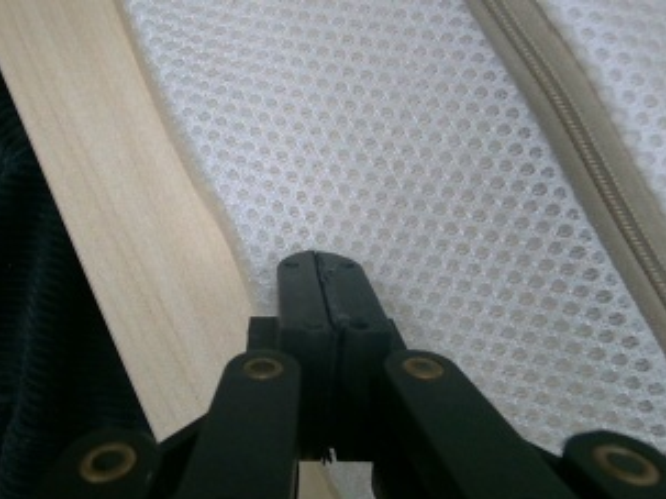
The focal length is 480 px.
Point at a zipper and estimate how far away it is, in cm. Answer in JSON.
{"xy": [581, 165], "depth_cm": 10.4}
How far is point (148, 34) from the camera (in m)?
0.123
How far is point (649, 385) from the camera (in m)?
0.100
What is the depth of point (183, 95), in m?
0.120
